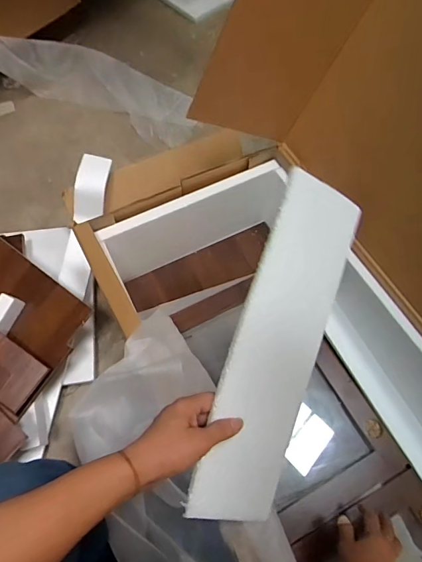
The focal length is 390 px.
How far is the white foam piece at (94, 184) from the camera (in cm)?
87.3
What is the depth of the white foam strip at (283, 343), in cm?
44.4
